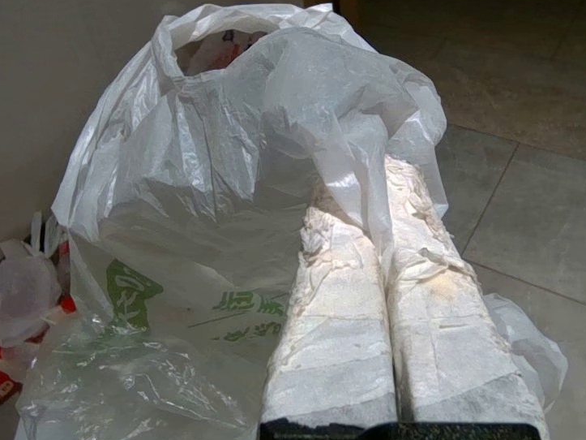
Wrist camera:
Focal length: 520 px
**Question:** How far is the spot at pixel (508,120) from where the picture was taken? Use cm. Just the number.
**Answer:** 122.5

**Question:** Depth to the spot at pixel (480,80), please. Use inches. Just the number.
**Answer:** 53.1

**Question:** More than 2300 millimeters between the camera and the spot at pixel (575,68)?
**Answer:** No

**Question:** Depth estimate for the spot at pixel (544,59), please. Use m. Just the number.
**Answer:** 1.379

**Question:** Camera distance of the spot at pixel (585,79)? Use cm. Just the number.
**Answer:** 129.3

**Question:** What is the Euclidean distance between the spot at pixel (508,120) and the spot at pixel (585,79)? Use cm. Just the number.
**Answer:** 27.4

